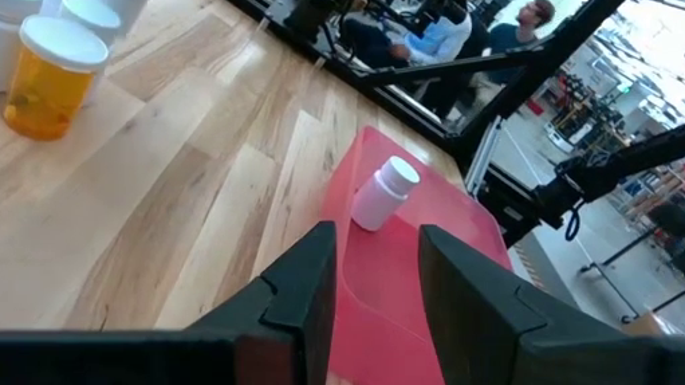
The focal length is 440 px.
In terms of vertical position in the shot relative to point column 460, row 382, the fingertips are further up.
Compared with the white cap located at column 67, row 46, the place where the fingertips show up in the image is lower.
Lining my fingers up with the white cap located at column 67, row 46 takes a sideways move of 6.9 inches left.
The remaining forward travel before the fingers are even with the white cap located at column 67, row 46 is 6.6 inches.
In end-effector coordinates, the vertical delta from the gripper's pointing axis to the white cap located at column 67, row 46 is 1.5 inches up.
